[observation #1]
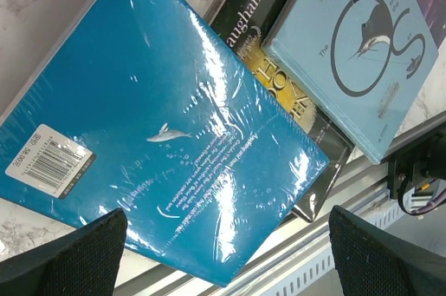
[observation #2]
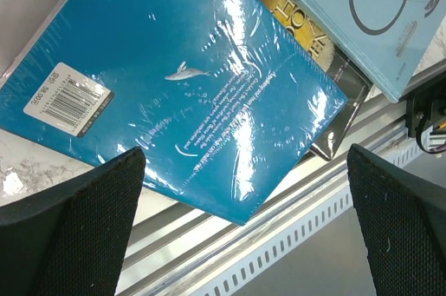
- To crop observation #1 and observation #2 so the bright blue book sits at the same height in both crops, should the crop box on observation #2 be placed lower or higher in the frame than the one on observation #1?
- higher
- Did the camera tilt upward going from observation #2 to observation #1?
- yes
